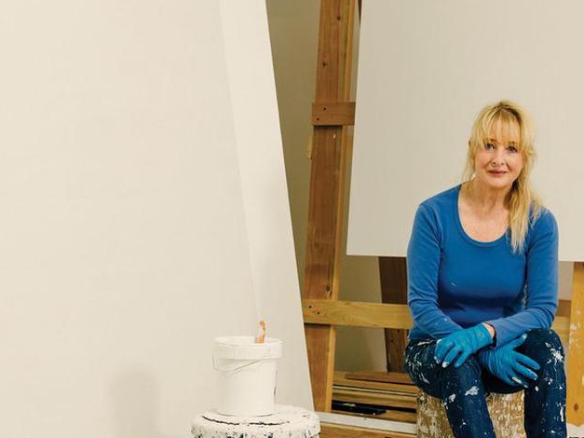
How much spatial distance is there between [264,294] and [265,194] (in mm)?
336

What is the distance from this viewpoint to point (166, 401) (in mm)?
3274

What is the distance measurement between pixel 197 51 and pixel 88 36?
49 centimetres

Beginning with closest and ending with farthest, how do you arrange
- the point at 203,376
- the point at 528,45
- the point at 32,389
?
the point at 32,389 → the point at 203,376 → the point at 528,45

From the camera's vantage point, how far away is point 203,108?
358 centimetres

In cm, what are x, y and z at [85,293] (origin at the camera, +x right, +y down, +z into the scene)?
(-54, 19, 306)

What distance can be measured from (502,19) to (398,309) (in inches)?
45.0

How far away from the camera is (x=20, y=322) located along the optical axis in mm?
2870

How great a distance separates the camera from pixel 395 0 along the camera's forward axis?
174 inches

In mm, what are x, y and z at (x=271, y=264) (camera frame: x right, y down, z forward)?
(-67, 148, 3800)

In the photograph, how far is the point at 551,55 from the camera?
4035 mm

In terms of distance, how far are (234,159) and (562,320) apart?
134 centimetres

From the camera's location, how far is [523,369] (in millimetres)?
2999

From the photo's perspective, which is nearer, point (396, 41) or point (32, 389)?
point (32, 389)

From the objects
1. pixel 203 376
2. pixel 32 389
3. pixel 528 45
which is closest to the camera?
pixel 32 389

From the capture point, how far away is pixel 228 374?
289 cm

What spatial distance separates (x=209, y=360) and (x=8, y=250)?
810 mm

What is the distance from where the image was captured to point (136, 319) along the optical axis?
321cm

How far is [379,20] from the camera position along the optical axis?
4.46 m

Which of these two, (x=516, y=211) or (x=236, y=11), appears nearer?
(x=516, y=211)

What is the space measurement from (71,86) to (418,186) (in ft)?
5.22

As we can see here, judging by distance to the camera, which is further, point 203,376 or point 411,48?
point 411,48

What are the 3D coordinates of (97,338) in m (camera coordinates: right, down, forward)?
(-0.51, 0.32, 3.08)
